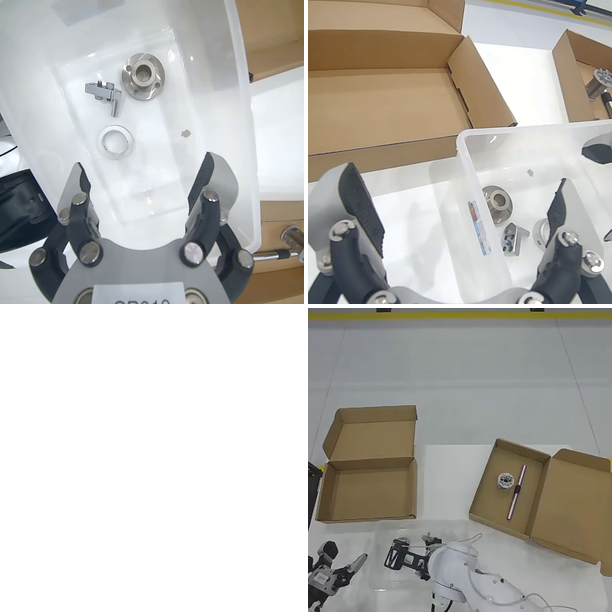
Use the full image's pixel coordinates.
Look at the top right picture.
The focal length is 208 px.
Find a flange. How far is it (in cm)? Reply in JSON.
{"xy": [497, 201], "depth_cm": 29.7}
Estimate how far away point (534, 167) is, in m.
0.363
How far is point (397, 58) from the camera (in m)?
0.372
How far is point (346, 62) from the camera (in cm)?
34.7
